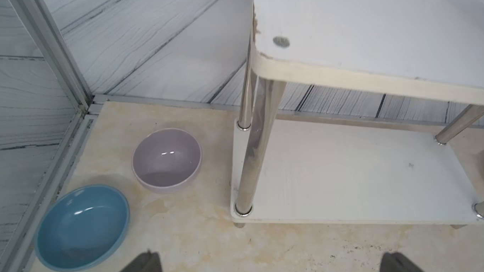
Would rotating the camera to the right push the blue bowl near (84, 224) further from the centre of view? Yes.
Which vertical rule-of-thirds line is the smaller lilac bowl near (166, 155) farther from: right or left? Right.
